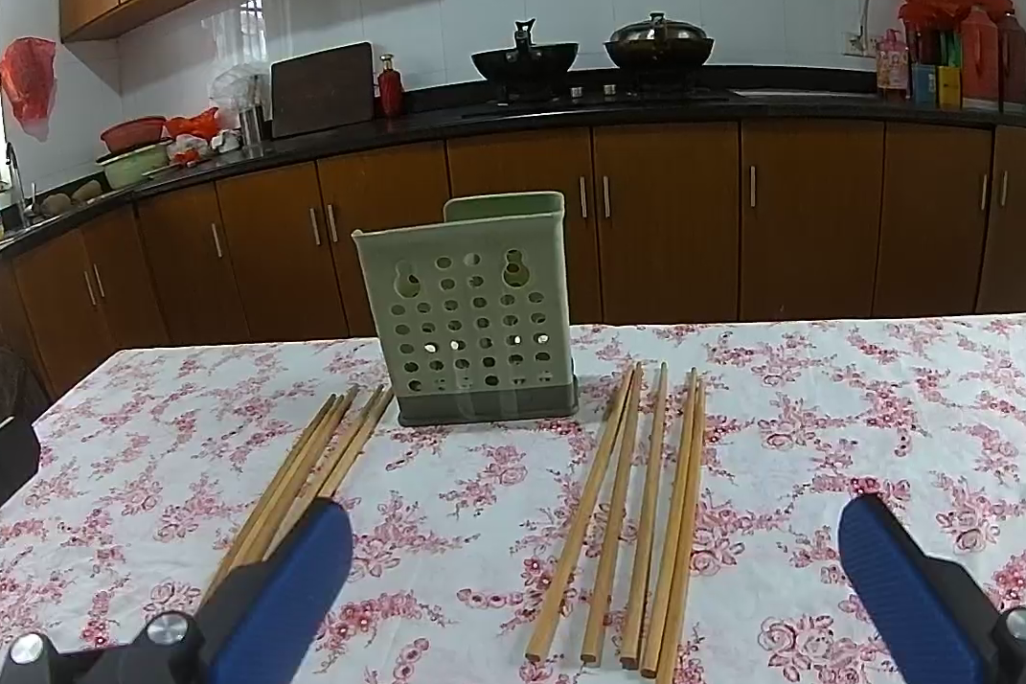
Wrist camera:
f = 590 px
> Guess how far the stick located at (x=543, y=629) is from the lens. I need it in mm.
241
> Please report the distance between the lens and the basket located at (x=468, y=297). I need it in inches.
14.4
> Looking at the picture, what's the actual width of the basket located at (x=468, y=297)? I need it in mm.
129
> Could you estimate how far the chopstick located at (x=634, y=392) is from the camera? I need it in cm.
42.3
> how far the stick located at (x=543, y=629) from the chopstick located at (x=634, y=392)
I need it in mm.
210
